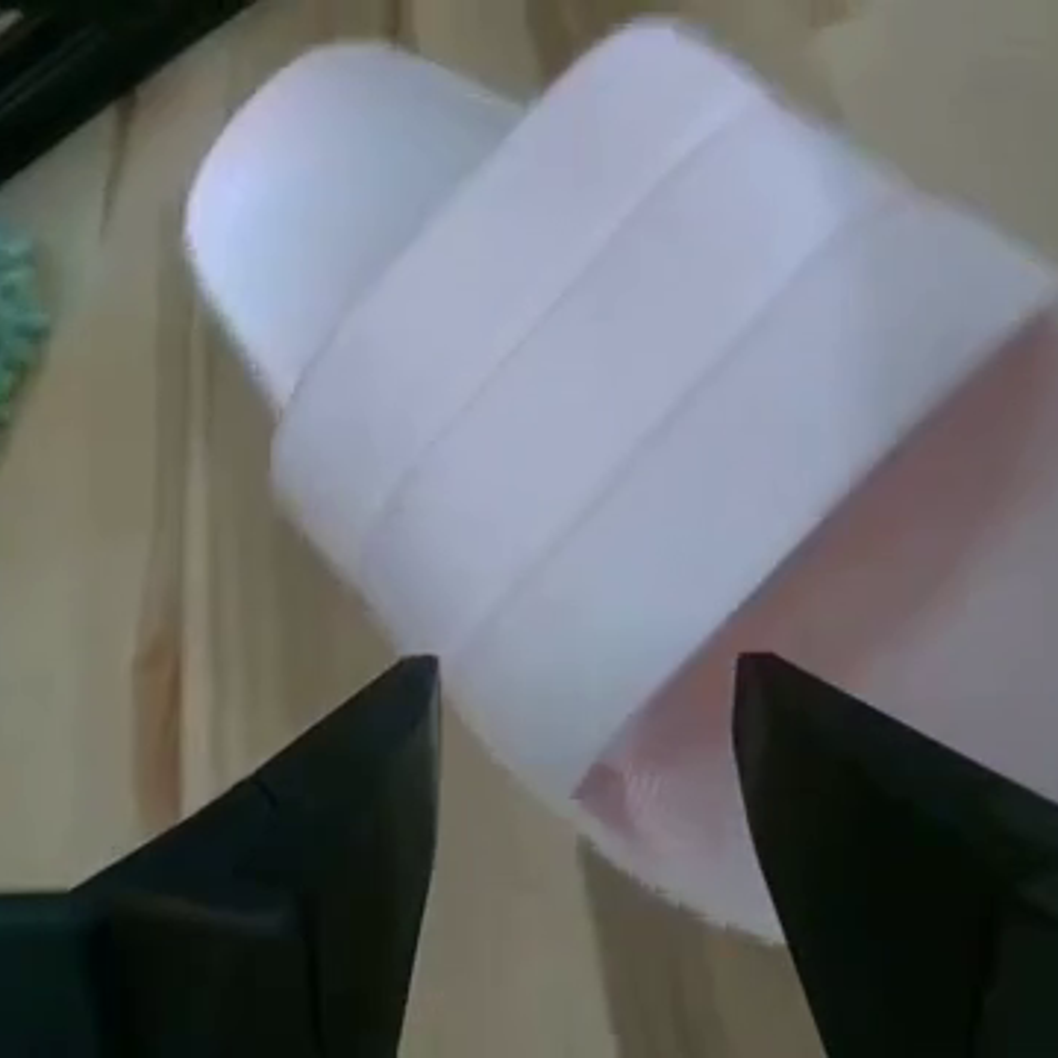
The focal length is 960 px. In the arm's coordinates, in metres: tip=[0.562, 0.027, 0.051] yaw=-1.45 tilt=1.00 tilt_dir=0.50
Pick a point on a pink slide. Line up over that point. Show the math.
Pink slide: at (703, 412)
Going straight down, the gripper lands at: (616, 703)
Error right in the picture ≈ 0.017 m
Error up in the picture ≈ 0.030 m
Picture right, in the arm's axes = (cos(yaw), sin(yaw)) = (cos(-1.45), sin(-1.45)) = (0.121, -0.993)
Picture up, in the arm's axes = (-sin(yaw), cos(yaw)) = (0.993, 0.121)
Move = error right * picture right + error up * picture up = 0.017 * (0.121, -0.993) + 0.030 * (0.993, 0.121) = (0.032, -0.013) m
Target = tip + move = (0.562, 0.027) + (0.032, -0.013) = (0.594, 0.014) m
Length of the move = sqrt(0.032^2 + (-0.013)^2) = 0.035 m
Lined up before the move (within 0.02 m)? 0.035 >= 0.02, so no
